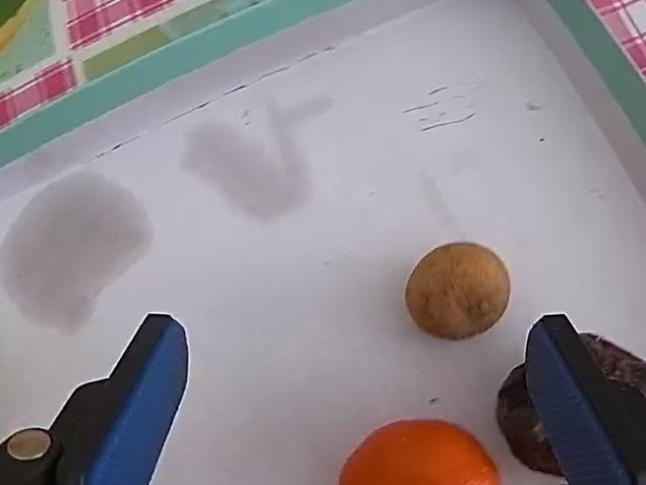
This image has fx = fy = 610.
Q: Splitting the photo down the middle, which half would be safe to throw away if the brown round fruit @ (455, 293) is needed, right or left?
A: left
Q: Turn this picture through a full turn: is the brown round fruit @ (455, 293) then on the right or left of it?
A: right
